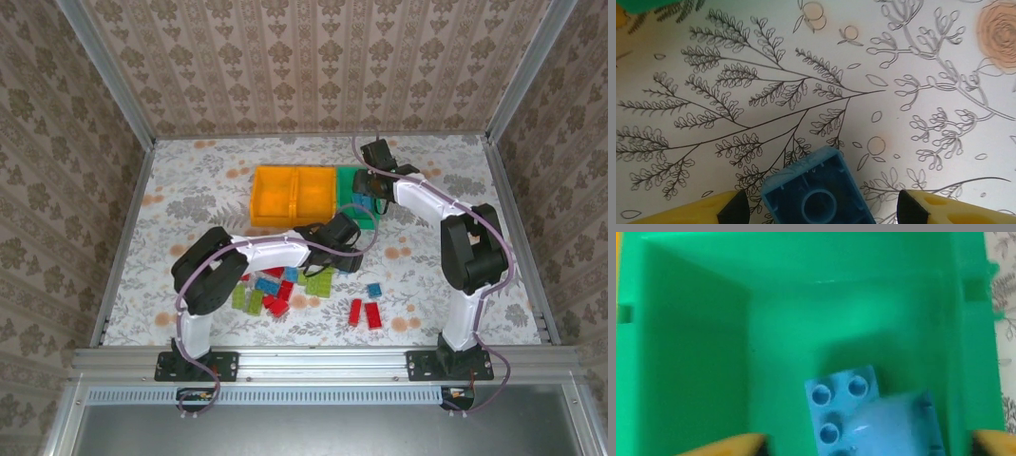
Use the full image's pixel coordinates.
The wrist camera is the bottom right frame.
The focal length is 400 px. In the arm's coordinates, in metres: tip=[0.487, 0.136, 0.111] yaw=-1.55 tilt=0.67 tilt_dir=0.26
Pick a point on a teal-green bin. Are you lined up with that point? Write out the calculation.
Teal-green bin: pixel (681, 331)
Spot straight below the gripper: (898, 425)
Gap right in the image ≈ -0.077 m
Gap up in the image ≈ 0.037 m
Image right, in the arm's axes = (cos(yaw), sin(yaw)) = (cos(-1.55), sin(-1.55)) = (0.021, -1.000)
Image up, in the arm's axes = (-sin(yaw), cos(yaw)) = (1.000, 0.021)
Move = gap right · image right + gap up · image up = -0.077 · (0.021, -1.000) + 0.037 · (1.000, 0.021) = (0.035, 0.078) m
Goal = tip + move = (0.487, 0.136) + (0.035, 0.078) = (0.522, 0.214) m
Length of the move = √(0.035² + 0.078²) = 0.085 m
Lined up (within 0.02 m)? 0.085 ≥ 0.02, so no
